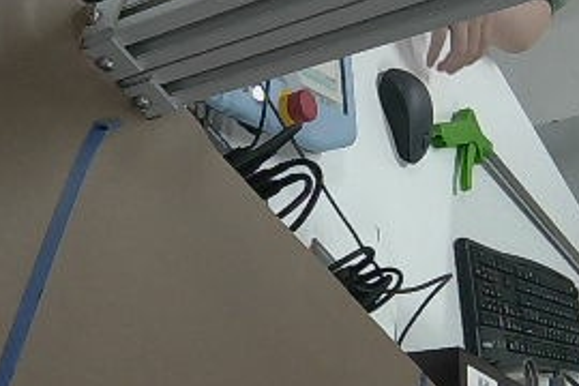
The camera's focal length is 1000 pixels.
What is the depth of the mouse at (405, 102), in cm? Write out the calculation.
Actual size ≈ 10.1 cm
Endpoints: (395, 69), (423, 154)
Size in the image = √((423 − 395)² + (154 − 69)²) = 89 px
Depth = focal length × actual size / size in the image = 1000 × 10.1 / 89 = 113.5 cm
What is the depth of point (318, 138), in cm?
89.7
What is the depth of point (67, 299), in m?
0.488
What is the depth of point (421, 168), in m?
1.159
